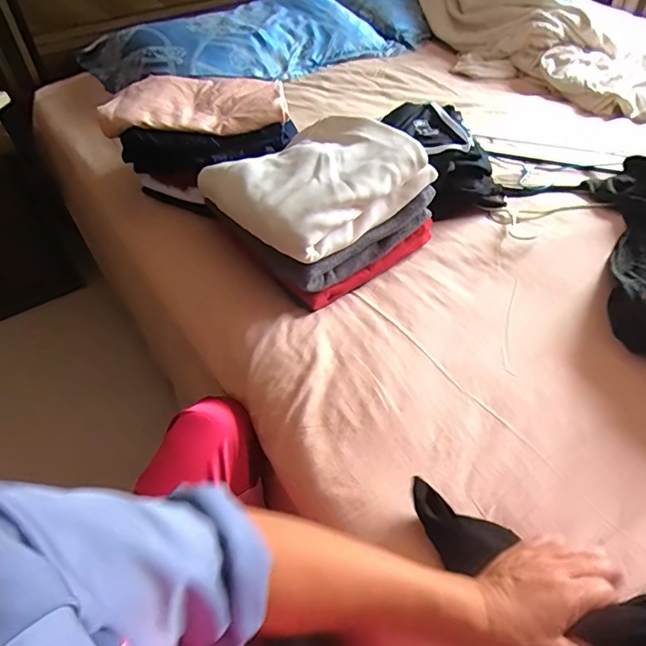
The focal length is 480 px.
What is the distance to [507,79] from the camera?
129.9cm

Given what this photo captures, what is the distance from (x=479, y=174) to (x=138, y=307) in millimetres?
948

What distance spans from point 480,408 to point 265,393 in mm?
268

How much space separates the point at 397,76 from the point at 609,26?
66.7 centimetres

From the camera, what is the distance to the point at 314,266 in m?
0.653

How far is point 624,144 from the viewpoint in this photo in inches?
44.61

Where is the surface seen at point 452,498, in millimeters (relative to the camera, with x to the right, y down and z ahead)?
(137, 187, 510)

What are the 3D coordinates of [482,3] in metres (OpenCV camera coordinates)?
(0.443, -0.890, 1.335)

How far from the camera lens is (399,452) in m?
0.543

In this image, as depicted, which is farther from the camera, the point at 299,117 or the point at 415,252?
the point at 299,117

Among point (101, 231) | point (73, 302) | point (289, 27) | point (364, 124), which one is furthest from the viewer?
point (73, 302)

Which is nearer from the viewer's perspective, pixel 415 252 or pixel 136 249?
pixel 415 252

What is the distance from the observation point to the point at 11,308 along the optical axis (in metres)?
1.483

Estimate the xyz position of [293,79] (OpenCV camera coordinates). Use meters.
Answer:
(-0.079, -0.648, 1.279)

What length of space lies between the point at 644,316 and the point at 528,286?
158mm

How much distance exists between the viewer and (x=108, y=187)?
3.325 feet

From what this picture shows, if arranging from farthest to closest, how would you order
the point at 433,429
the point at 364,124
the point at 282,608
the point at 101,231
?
the point at 101,231, the point at 364,124, the point at 433,429, the point at 282,608

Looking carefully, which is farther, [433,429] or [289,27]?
[289,27]

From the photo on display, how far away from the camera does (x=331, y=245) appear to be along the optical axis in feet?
2.133

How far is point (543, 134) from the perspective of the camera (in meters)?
1.204

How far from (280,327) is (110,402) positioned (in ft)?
3.548

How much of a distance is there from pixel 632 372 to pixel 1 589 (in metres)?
0.669

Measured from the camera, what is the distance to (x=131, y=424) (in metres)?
1.531
